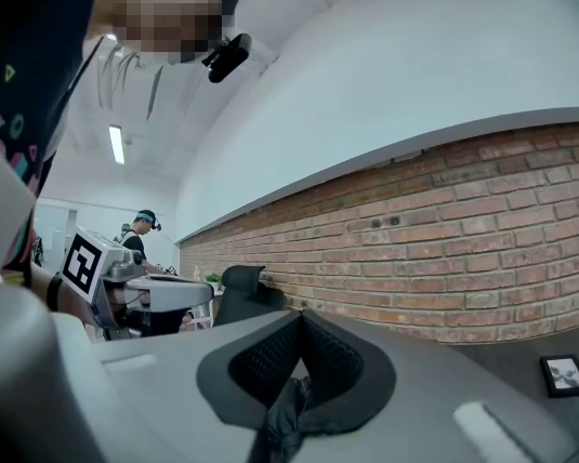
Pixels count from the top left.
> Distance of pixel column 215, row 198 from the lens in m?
Roughly 1.47 metres.
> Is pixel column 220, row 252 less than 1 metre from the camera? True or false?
false
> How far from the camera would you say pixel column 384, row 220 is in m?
Its depth is about 0.56 metres.
